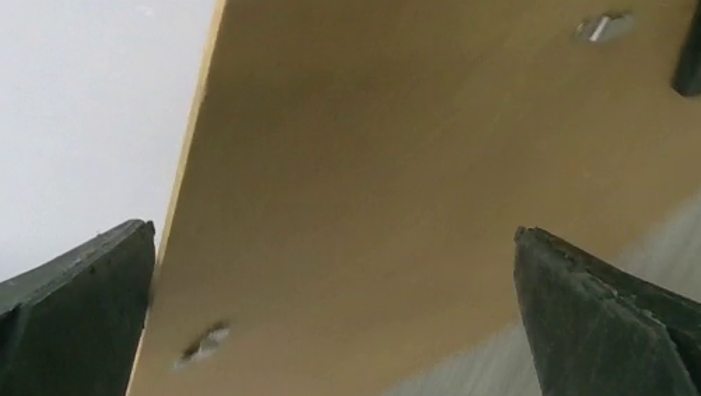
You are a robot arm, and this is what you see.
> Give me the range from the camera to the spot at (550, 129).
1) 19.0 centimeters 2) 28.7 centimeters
1
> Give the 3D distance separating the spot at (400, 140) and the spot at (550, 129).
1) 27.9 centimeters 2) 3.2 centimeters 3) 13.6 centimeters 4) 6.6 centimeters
4
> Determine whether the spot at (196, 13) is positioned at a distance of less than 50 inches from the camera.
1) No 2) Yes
2
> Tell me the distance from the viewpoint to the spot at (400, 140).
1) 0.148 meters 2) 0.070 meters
1
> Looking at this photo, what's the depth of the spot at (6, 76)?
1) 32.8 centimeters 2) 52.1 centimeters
2
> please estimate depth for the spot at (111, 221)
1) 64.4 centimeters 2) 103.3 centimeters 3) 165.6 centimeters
1
